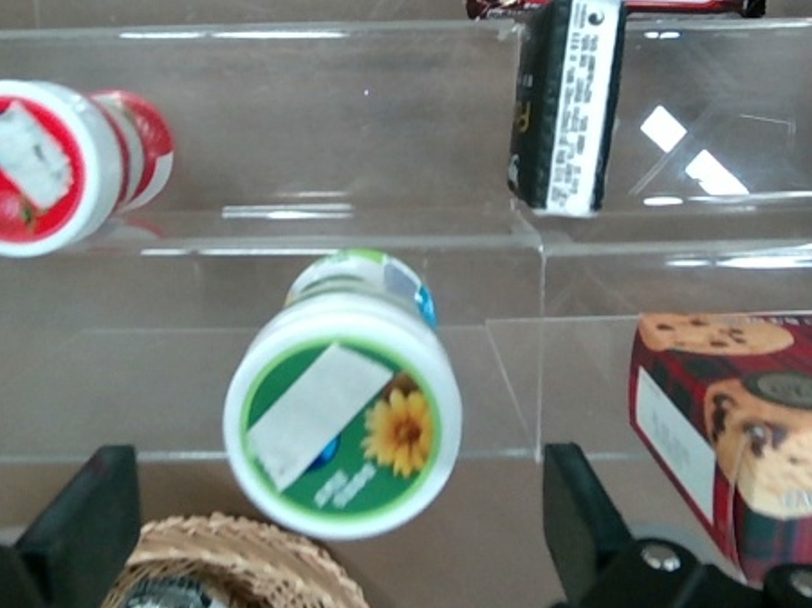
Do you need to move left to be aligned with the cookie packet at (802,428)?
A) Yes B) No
B)
